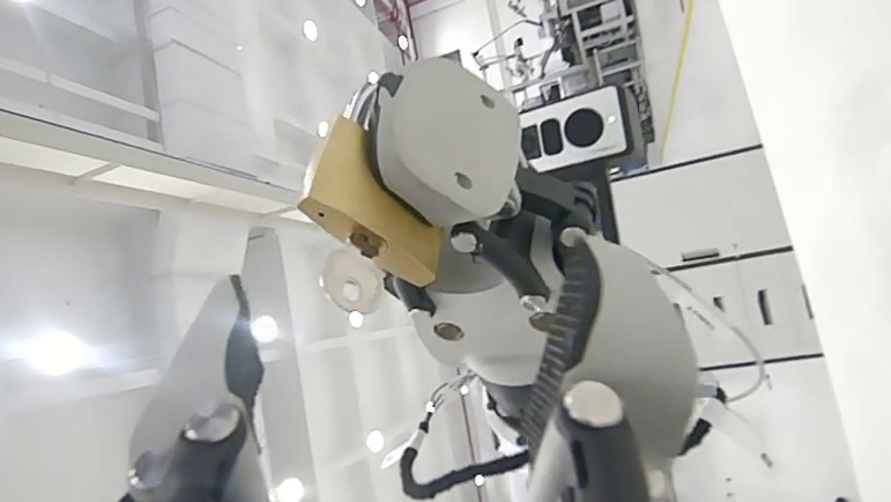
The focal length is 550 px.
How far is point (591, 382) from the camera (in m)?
0.10
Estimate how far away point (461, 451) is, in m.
6.93
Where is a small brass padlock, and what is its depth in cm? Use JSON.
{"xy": [364, 204], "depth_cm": 21.2}
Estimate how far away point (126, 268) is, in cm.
398.4
